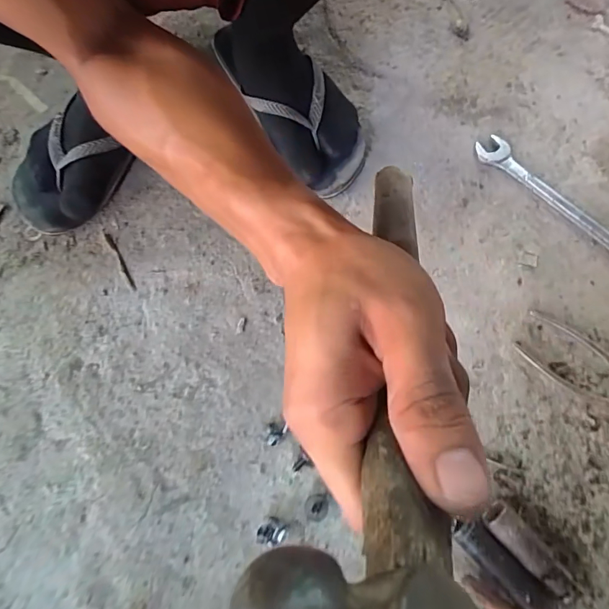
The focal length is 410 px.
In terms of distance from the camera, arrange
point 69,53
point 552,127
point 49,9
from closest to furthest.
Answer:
point 49,9, point 69,53, point 552,127

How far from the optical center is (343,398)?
0.138 m

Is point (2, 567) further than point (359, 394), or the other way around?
point (2, 567)

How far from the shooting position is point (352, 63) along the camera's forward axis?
0.491m

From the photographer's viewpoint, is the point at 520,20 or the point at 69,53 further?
the point at 520,20

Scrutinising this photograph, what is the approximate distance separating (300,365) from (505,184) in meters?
0.402

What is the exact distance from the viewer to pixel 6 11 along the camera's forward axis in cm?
21.8

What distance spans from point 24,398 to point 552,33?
2.416 feet

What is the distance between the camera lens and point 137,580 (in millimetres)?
351

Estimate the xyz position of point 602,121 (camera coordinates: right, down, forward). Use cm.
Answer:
(35.1, -21.7, 46.2)

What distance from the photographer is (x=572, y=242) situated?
0.422 m

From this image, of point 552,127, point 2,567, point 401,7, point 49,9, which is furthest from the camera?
point 401,7

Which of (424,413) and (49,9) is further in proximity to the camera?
(49,9)

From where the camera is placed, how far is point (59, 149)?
1.318ft

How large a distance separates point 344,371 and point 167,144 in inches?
6.97

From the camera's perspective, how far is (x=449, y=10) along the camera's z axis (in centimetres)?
51.0

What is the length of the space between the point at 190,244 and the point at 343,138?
0.657 feet

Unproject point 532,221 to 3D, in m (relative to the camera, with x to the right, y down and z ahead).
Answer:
(0.245, -0.091, 0.432)

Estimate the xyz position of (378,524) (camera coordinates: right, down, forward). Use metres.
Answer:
(0.020, 0.060, 0.120)

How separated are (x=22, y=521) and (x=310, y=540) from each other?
241 millimetres

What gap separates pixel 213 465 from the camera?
0.375 meters

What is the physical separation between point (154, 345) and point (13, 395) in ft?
0.429

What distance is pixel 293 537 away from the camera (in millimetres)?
361
